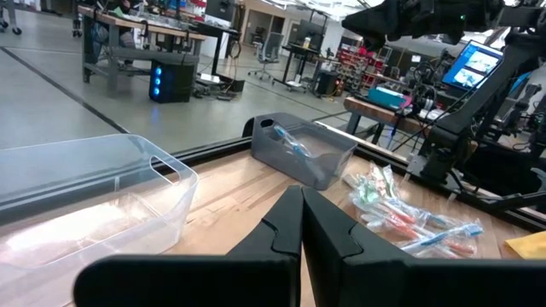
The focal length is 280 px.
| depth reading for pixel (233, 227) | 0.37 meters |
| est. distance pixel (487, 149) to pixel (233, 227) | 1.76 meters |
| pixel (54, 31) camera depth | 4.82 meters |
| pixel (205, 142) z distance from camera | 2.74 meters |
